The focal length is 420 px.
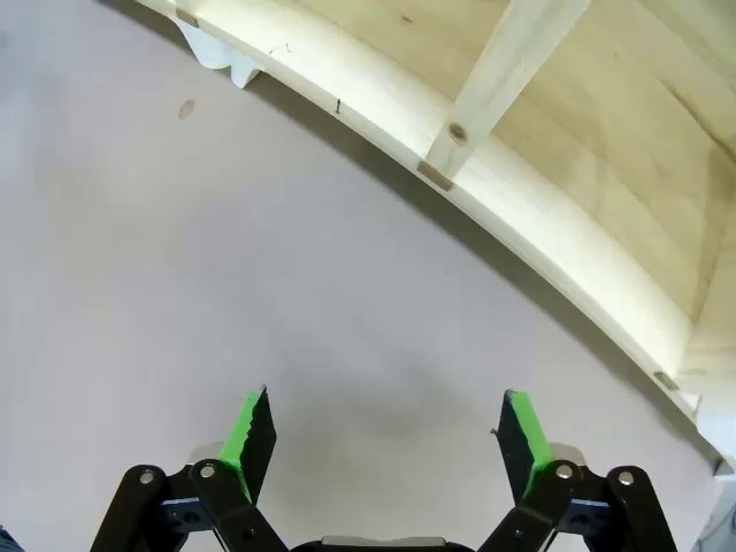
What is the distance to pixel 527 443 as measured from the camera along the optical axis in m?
0.10

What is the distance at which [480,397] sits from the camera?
258 millimetres

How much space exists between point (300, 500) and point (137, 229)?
0.21 metres

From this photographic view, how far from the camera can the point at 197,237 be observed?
9.95 inches

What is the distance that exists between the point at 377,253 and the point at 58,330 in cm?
23.0

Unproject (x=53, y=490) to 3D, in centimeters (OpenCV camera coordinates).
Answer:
(-22.8, 14.9, 21.1)

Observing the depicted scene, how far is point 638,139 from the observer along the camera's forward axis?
8.74 inches

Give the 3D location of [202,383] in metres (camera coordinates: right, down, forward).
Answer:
(-0.103, 0.061, 0.240)

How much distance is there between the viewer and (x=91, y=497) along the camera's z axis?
8.49 inches

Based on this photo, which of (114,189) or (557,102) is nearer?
(557,102)

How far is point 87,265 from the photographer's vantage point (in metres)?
0.24

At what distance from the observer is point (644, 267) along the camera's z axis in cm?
21.2

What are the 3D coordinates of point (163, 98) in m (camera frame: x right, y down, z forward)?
(-0.153, -0.140, 0.264)

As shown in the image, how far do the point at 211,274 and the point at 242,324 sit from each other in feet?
0.12

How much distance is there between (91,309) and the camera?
0.24 m

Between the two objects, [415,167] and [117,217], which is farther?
[117,217]

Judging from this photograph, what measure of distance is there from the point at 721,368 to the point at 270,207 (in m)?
0.29

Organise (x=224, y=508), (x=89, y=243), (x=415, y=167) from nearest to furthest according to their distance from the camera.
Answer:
(x=224, y=508) < (x=415, y=167) < (x=89, y=243)

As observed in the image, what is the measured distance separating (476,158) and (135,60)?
280mm

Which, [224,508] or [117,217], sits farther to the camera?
[117,217]

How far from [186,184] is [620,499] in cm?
28.3

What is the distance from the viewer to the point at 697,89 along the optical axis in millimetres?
202

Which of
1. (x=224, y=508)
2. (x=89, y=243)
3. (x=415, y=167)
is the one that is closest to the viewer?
(x=224, y=508)
